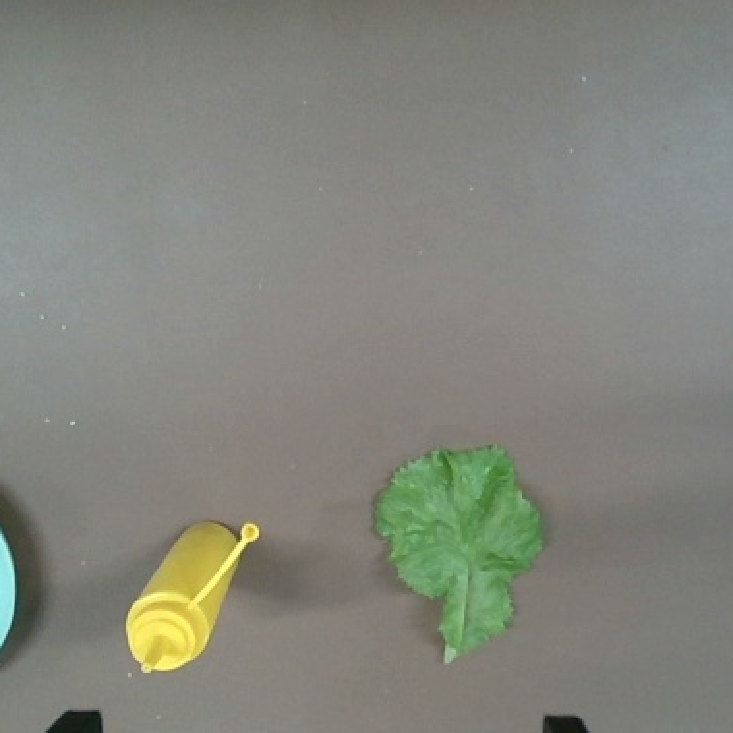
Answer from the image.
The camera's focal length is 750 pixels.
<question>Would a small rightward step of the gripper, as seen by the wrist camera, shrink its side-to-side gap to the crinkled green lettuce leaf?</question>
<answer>Yes.</answer>
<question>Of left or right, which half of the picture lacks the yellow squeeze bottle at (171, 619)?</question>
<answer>Right.</answer>
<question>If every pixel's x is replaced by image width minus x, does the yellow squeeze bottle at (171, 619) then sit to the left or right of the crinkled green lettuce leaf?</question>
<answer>Right.</answer>
